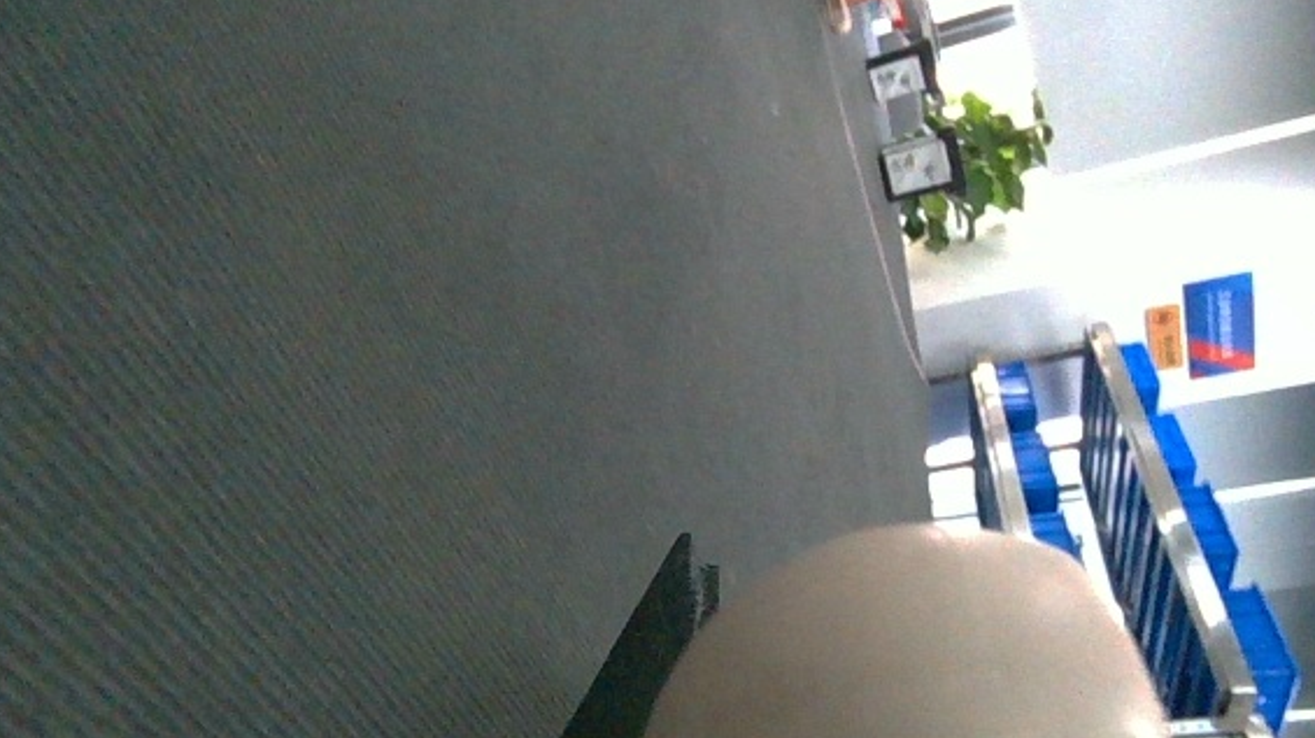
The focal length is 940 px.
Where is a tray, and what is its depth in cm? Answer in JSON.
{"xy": [911, 727], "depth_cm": 6.8}
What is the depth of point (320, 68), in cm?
17.9
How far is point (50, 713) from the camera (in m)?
0.111
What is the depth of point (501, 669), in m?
0.201
